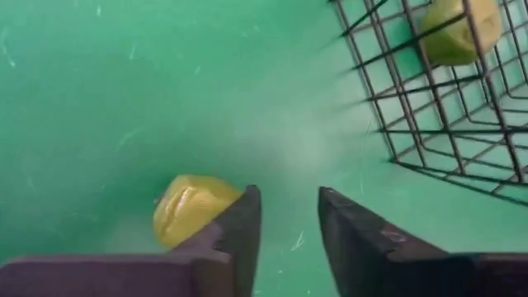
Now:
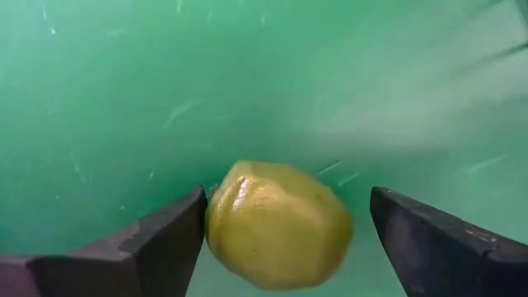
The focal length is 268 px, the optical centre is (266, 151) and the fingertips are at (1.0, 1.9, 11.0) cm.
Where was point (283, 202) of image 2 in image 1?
[213, 203]
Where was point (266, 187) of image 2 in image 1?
[200, 193]
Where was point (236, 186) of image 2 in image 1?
[180, 194]
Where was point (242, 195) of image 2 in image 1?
[184, 199]
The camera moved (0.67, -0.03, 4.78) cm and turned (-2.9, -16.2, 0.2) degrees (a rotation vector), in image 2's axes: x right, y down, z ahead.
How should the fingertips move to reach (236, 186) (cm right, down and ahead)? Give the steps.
Match in image 1: (180, 194)
Lens distortion: small
Corrected for the turn = (180, 194) rotated by (2.9, 16.2, -0.2) degrees = (259, 179)
Parallax in x = 259 - 236 = 23 px
Pixels from centre = 259 - 266 = -7 px
Depth = (focal length * move right - pixels from centre * move ahead) / parallax = (268 * 0.67 - (-7) * 4.78) / 23 = (179.56 - (-33.46)) / 23 = 213.02 / 23 = 9.3 cm
Right of the camera = (x - centre x) * depth / focal length = (236 - 266) * 9.3 / 268 = -1.0 cm
Down from the camera = (y - centre y) * depth / focal length = (186 - 151) * 9.3 / 268 = 1.2 cm
Offset = (right, down, depth) - fingertips = (-1.0, 1.2, 9.3) - (1.0, 1.9, 11.0) = (-2.0, -0.7, -1.7) cm
If I closed now, would that point be between the fingertips? maybe
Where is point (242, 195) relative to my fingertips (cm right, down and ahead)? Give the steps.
Match in image 1: (184, 199)
Lens distortion: small
Corrected for the turn = (184, 199) rotated by (2.9, 16.2, -0.2) degrees = (263, 183)
Parallax in x = 263 - 242 = 21 px
Pixels from centre = 263 - 266 = -3 px
Depth = (focal length * move right - pixels from centre * move ahead) / parallax = (268 * 0.67 - (-3) * 4.78) / 21 = (179.56 - (-14.34)) / 21 = 193.9 / 21 = 9.2 cm
Right of the camera = (x - centre x) * depth / focal length = (242 - 266) * 9.2 / 268 = -0.8 cm
Down from the camera = (y - centre y) * depth / focal length = (195 - 151) * 9.2 / 268 = 1.5 cm
Offset = (right, down, depth) - fingertips = (-0.8, 1.5, 9.2) - (1.0, 1.9, 11.0) = (-1.8, -0.4, -1.8) cm
If I closed now, would that point be between the fingertips? yes
